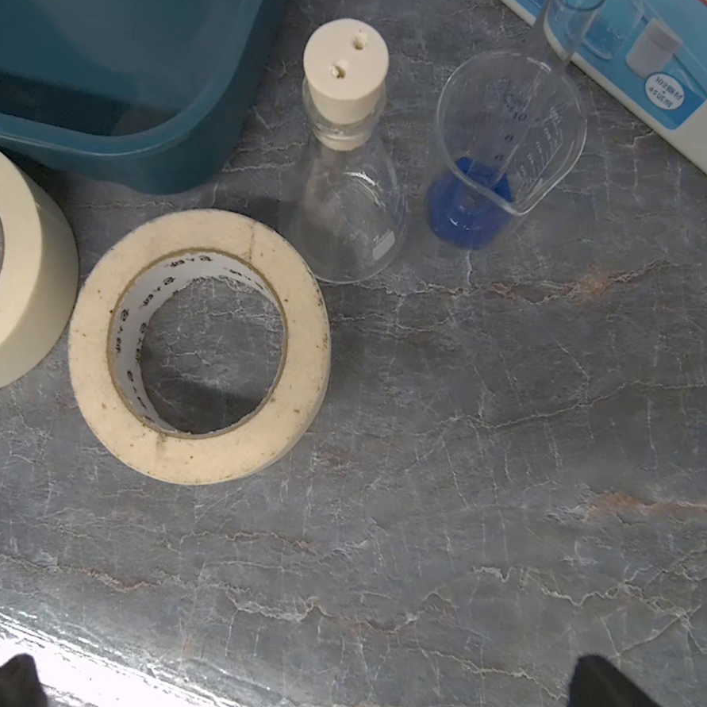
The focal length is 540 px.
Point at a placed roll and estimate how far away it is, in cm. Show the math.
Position in the image: (190, 245)
Endpoints: (199, 210), (199, 483)
Apparent span = 483 - 210 = 273 px
True span ≈ 11.5 cm
Depth = focal length · true span / apparent span = 540 · 11.5 / 273 = 22.7 cm
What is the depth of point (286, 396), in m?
0.23
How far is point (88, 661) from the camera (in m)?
0.26
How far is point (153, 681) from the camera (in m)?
0.25
